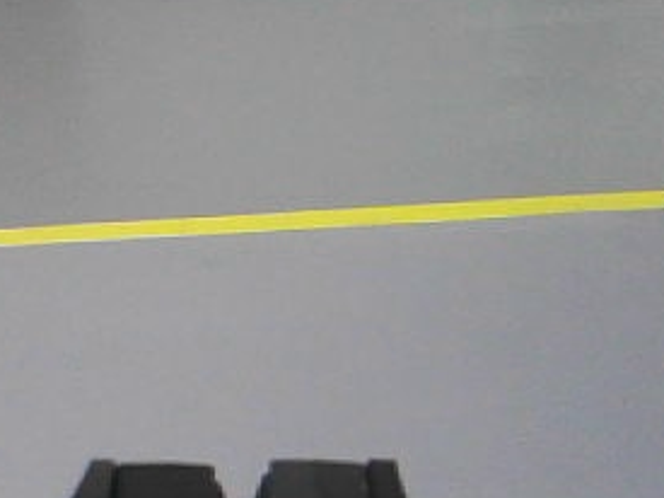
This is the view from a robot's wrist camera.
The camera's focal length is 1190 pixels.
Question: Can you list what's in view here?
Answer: Grey surface, yellow stripe, two dark gripper tips

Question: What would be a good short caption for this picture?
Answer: Gripper above a line on a plain surface

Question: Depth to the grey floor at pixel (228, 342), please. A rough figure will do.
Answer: 5 feet or so.

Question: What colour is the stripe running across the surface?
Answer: The stripe is yellow.

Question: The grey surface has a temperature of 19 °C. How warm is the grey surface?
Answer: The grey surface is at 19 °C.

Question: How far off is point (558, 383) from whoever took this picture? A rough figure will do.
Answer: Point (558, 383) sits about 5 feet away.

